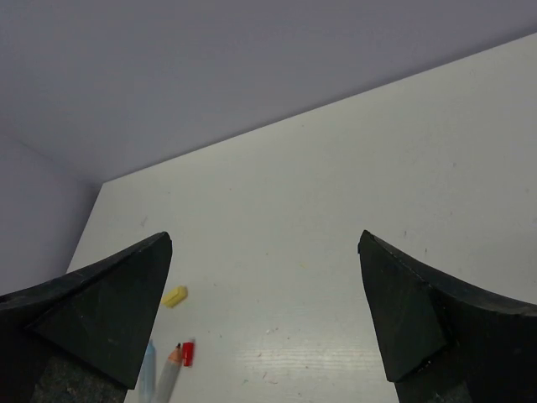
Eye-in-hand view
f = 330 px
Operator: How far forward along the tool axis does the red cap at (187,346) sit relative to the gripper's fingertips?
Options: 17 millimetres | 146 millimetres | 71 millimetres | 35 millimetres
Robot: 71 millimetres
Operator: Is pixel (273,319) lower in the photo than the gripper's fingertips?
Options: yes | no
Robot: yes
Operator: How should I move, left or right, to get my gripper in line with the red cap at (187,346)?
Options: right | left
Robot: left
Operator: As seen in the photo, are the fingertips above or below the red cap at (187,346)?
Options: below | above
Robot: above
